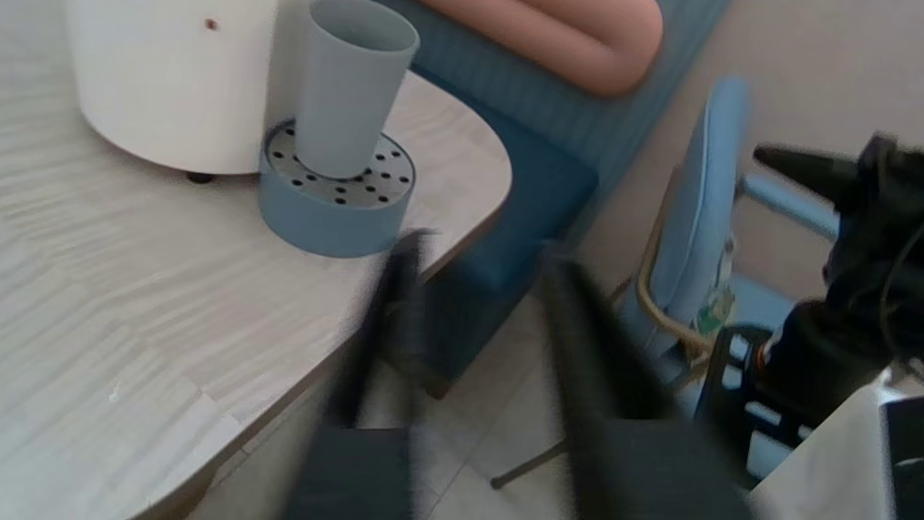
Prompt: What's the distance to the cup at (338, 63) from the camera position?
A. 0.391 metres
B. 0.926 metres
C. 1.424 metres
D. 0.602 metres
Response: A. 0.391 metres

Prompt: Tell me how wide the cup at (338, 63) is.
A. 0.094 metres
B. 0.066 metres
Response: B. 0.066 metres

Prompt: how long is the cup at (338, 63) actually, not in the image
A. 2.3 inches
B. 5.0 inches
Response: B. 5.0 inches

